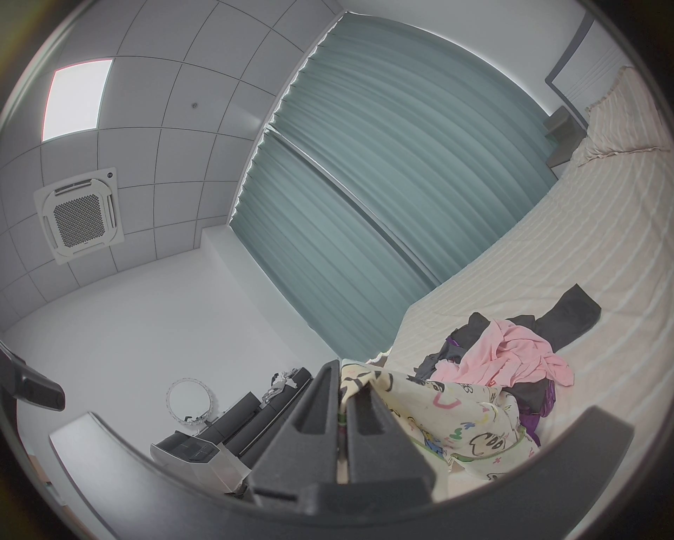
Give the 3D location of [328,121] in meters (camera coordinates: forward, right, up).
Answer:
(1.442, -0.082, 1.432)

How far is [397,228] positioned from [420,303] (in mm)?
647

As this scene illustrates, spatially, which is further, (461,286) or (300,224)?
(300,224)

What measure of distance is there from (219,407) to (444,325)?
2.26 metres

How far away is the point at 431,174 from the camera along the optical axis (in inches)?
47.88

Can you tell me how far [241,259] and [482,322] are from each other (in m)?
2.71

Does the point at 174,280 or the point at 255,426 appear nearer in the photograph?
the point at 255,426

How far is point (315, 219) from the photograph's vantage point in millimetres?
1862

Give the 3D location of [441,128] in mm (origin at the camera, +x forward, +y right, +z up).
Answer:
(1050, 810, 1086)

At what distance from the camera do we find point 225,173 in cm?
193.2

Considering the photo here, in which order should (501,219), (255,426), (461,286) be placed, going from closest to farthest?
(461,286) < (501,219) < (255,426)

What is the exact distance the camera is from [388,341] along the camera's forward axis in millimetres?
1925

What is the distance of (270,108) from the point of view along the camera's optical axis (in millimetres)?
1604

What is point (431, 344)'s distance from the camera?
0.72 metres

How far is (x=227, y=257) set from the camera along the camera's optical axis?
2.31 m

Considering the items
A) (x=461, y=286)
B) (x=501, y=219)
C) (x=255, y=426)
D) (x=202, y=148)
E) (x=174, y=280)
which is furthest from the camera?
(x=174, y=280)

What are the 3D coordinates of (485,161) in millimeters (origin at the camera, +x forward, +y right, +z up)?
(980, 1112, 811)

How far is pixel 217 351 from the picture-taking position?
1.83 m

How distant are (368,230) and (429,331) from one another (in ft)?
3.45

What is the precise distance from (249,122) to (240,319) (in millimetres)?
2463

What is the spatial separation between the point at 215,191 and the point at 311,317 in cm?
212.2

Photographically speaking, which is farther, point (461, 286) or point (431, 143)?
point (431, 143)

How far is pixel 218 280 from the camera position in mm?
2408
